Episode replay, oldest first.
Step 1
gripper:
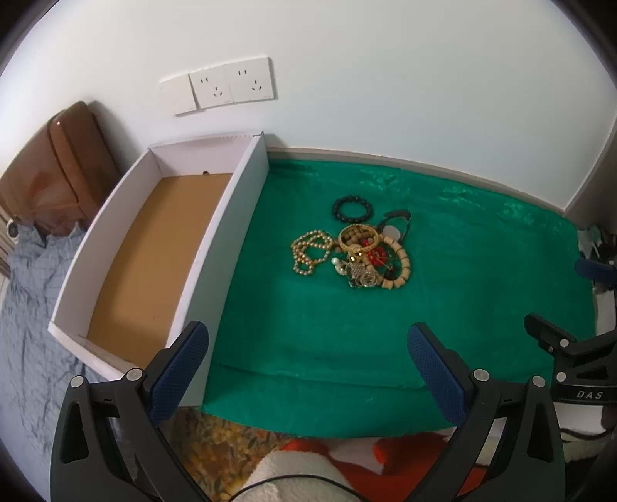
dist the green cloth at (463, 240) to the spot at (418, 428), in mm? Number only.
348
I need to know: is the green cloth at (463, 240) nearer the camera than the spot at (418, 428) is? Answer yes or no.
no
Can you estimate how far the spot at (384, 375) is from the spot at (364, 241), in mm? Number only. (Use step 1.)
208
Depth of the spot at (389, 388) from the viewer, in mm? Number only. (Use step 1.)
272
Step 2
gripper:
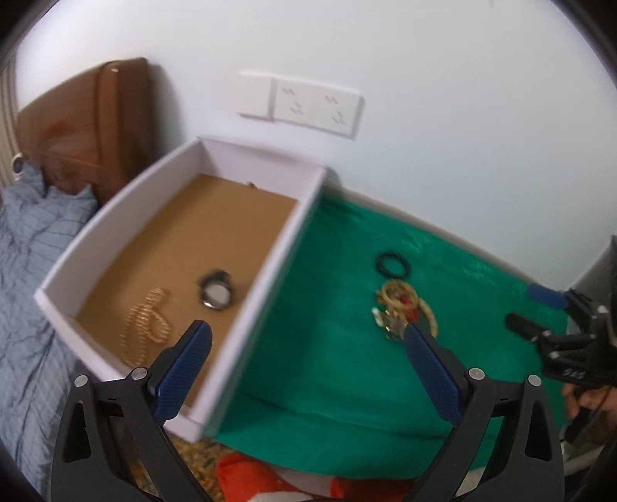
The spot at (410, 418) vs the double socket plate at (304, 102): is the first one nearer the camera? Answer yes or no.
yes
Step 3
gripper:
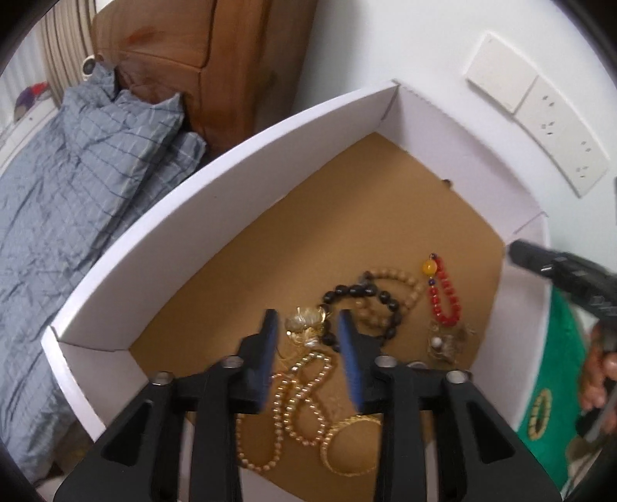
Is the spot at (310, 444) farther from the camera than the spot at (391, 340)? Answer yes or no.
no
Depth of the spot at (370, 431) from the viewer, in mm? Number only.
169
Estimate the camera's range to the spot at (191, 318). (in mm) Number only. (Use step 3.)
188
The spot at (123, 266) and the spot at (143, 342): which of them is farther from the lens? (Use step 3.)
spot at (143, 342)
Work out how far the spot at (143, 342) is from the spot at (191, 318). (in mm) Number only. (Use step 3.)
56
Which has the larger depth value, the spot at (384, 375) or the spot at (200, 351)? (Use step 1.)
spot at (384, 375)
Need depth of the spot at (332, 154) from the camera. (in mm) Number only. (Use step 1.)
462
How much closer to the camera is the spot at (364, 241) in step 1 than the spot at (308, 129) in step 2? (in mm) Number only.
60
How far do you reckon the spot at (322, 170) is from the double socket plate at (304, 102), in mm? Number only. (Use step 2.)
141
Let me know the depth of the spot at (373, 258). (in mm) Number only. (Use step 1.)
364
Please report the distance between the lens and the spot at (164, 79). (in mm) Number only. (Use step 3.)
409
